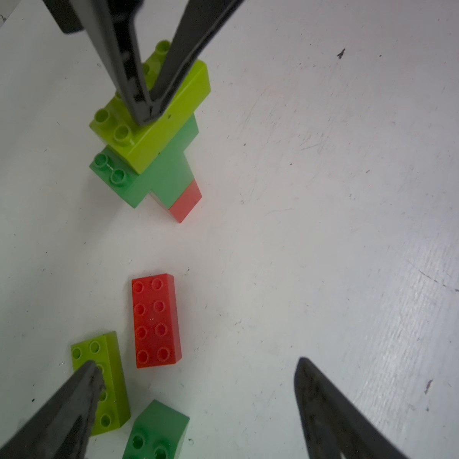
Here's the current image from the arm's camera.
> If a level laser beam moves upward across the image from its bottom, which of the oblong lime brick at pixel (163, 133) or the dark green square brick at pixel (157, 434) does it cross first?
the dark green square brick
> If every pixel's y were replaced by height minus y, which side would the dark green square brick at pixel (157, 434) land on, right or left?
left
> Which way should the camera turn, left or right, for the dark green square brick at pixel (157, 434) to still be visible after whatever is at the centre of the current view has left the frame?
left
